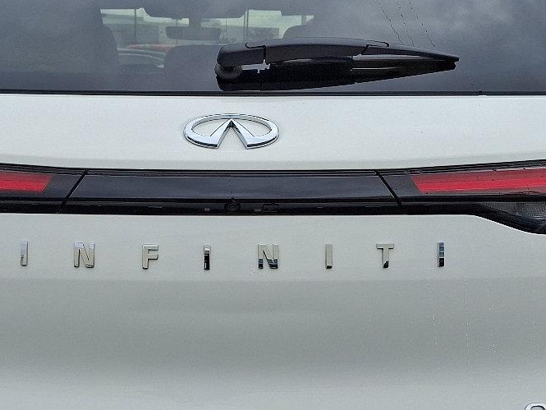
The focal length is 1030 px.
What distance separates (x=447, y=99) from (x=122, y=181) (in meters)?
0.64

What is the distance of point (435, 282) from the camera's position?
183 centimetres

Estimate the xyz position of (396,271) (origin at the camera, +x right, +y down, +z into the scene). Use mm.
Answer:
(213, 117, 1817)

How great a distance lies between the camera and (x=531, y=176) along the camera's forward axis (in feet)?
6.14

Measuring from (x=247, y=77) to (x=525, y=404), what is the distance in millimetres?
782

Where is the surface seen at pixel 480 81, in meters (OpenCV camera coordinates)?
(0.39, -0.23, 2.04)

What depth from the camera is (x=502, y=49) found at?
6.89ft

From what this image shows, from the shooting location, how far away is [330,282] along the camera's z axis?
1801mm

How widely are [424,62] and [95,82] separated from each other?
0.63m

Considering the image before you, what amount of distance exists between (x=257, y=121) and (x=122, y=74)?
0.95 feet

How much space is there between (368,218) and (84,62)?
630 millimetres

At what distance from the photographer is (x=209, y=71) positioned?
1966 millimetres

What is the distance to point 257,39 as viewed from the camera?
2012 mm

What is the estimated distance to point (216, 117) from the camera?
1.86 meters

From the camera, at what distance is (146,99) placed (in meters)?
1.91

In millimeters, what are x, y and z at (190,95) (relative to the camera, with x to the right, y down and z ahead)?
(-154, -200, 1914)

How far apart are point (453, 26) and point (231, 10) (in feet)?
1.45

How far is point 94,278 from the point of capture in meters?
1.76
